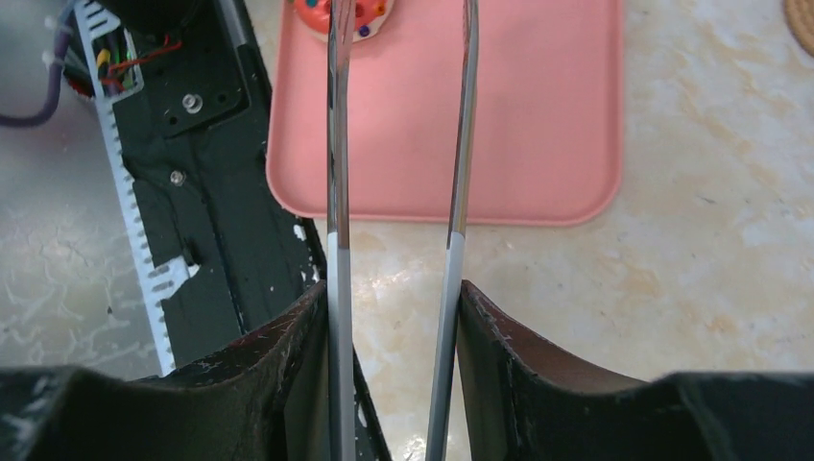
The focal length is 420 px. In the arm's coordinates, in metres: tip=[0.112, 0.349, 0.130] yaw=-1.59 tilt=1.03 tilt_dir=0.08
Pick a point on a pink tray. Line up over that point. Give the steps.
Pink tray: at (546, 156)
Where the gripper would land: (429, 293)
Gap right in the picture ≈ 0.073 m
Gap up in the picture ≈ 0.083 m
Picture right, in the arm's axes = (cos(yaw), sin(yaw)) = (cos(-1.59), sin(-1.59)) = (-0.019, -1.000)
Picture up, in the arm's axes = (-sin(yaw), cos(yaw)) = (1.000, -0.019)
Move = gap right × picture right + gap up × picture up = 0.073 × (-0.019, -1.000) + 0.083 × (1.000, -0.019) = (0.082, -0.075) m
New position = tip + move = (0.112, 0.349) + (0.082, -0.075) = (0.194, 0.274) m
Distance to move = √(0.082² + (-0.075)²) = 0.111 m
Lined up already (within 0.02 m)? 0.111 ≥ 0.02, so no
